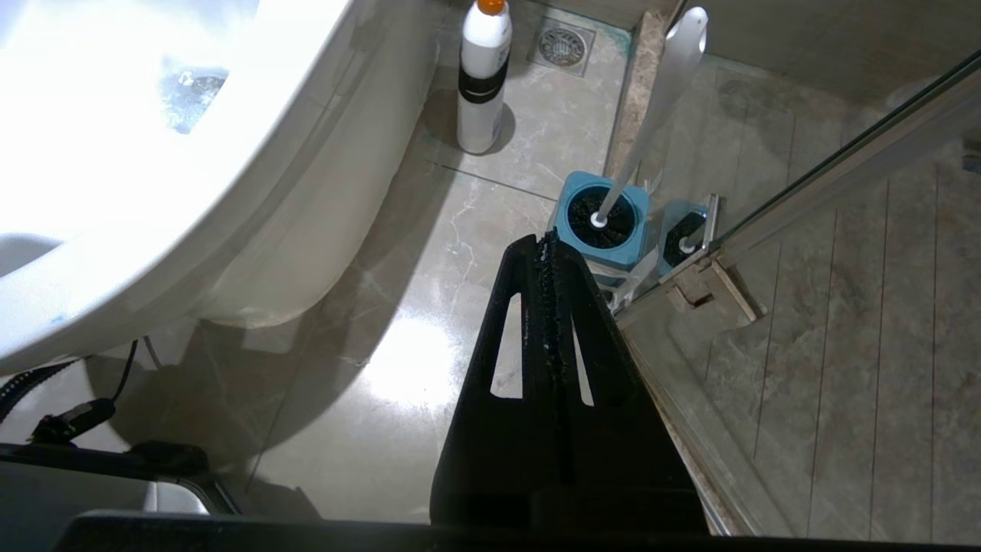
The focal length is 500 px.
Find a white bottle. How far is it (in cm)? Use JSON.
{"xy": [483, 77], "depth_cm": 59.7}
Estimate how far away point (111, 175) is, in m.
0.470
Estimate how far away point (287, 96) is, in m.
0.320
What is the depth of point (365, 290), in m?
0.690
